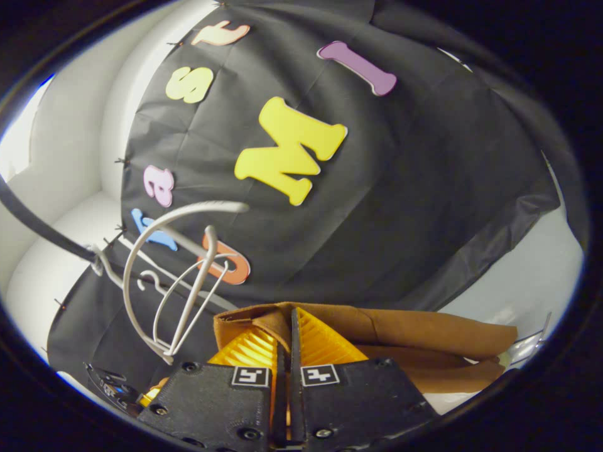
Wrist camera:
The distance from the camera to the spot at x=357, y=240 is 81.5 cm.
The distance from the camera to the spot at x=242, y=324 is 11.4 cm.
The distance from the camera to the spot at x=243, y=297 is 106.9 cm.
